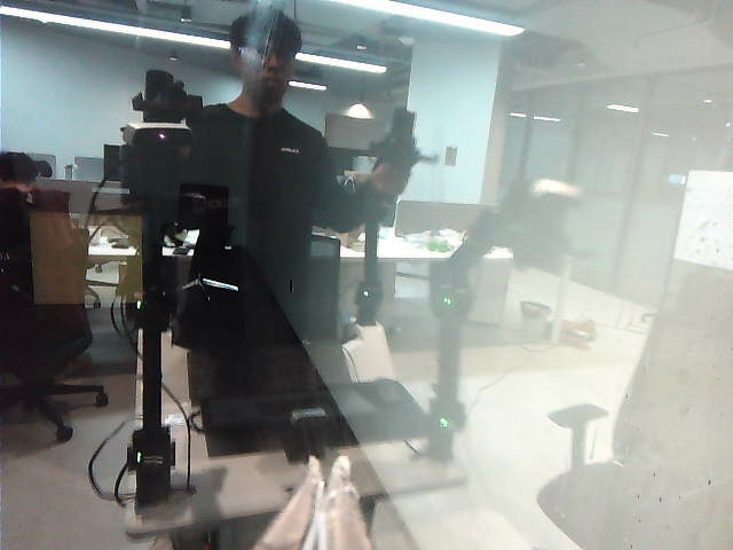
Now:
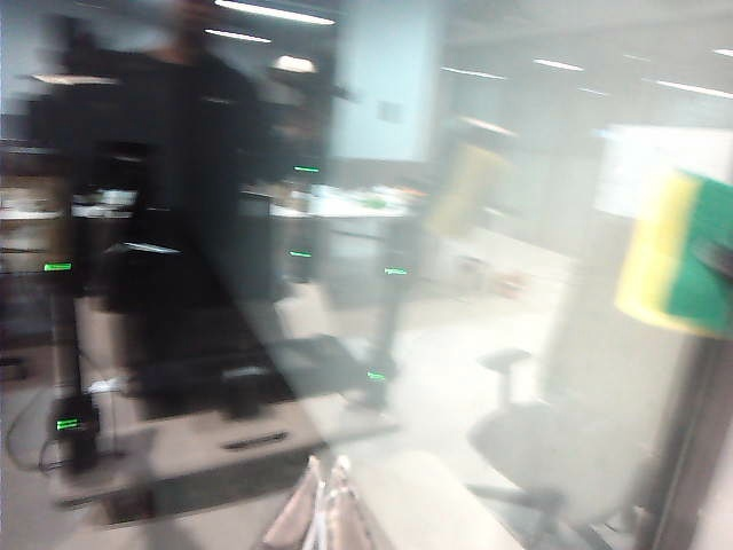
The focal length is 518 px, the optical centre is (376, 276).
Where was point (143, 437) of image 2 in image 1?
[213, 474]
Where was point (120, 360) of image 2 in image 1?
[195, 394]
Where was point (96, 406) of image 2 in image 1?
[173, 439]
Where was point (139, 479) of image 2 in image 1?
[207, 516]
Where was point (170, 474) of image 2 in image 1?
[235, 514]
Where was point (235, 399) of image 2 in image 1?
[301, 441]
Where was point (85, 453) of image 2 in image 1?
[153, 486]
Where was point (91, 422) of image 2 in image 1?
[166, 455]
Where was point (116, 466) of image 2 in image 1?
[186, 502]
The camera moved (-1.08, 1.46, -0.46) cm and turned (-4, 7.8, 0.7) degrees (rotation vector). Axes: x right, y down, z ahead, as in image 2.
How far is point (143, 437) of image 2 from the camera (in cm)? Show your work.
In image 1: (213, 474)
Lens distortion: small
Without the rotation = (213, 474) rotated by (4, -7.8, -0.7) degrees = (139, 445)
Disparity in y = 445 - 437 = 8 px, too small to triangulate
Depth ≈ 109.7 cm
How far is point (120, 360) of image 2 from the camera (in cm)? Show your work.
In image 1: (195, 394)
Lens distortion: small
Without the rotation = (195, 394) rotated by (4, -7.8, -0.7) degrees = (116, 365)
Disparity in y = 365 - 360 = 5 px, too small to triangulate
Depth ≈ 137.3 cm
